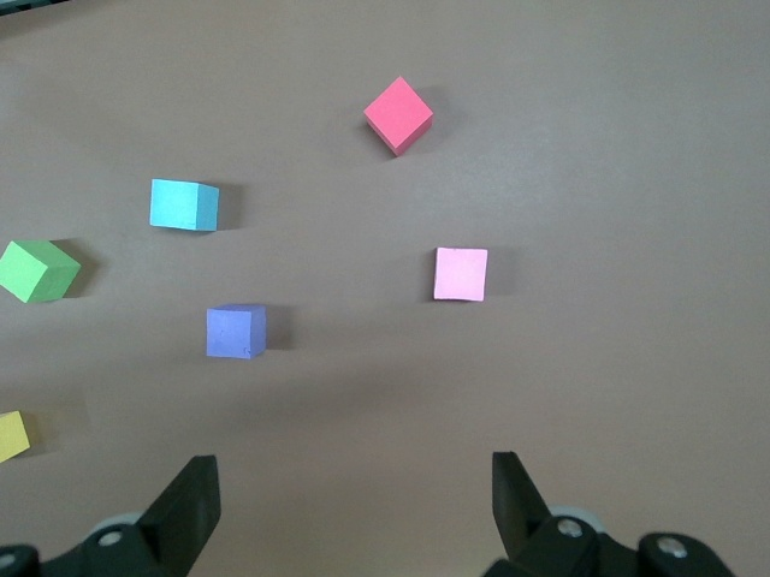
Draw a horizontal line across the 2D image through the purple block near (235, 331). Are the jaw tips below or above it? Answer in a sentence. The jaw tips appear below the purple block near (235, 331) in the 2D image.
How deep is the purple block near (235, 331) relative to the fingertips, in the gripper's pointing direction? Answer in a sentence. The forward distance from the fingertips along the gripper's axis to the purple block near (235, 331) is 16in.
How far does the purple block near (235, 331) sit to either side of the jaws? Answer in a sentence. For the fingers to line up with the purple block near (235, 331), the hand should shift 7in to the left.
